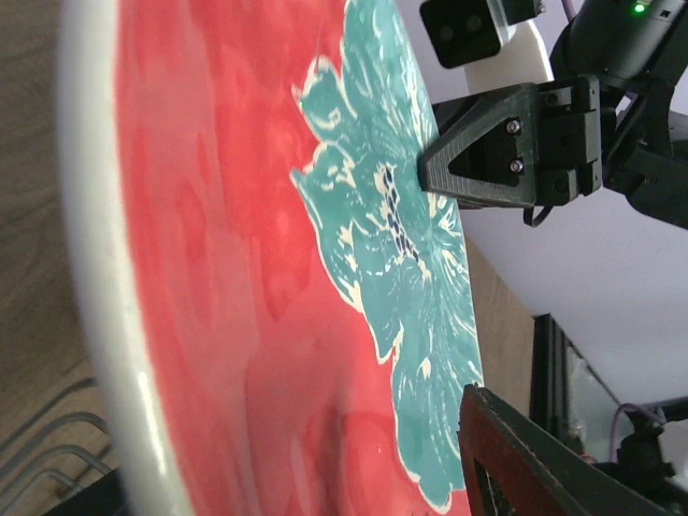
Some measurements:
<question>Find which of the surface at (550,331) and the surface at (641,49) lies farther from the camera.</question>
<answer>The surface at (550,331).</answer>
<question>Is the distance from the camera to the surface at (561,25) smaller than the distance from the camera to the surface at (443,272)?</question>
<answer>No.</answer>
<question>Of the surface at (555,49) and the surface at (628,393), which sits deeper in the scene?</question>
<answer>The surface at (628,393).</answer>
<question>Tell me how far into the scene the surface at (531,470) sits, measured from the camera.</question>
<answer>59 mm.</answer>
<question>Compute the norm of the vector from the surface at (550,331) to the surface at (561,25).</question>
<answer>481 mm.</answer>
